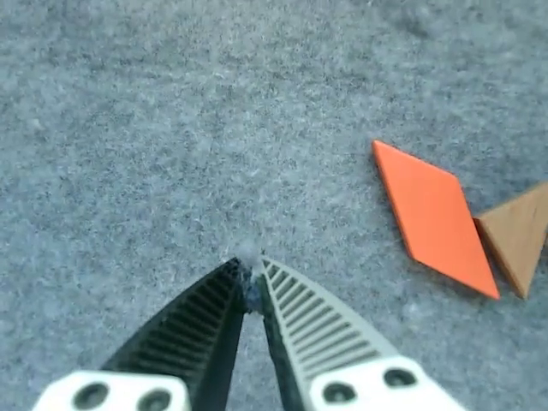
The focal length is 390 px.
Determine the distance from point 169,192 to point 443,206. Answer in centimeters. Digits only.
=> 11.5
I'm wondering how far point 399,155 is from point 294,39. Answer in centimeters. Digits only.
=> 6.8
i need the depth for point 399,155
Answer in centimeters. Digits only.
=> 15.1
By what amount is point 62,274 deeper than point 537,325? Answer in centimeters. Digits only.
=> 3.1
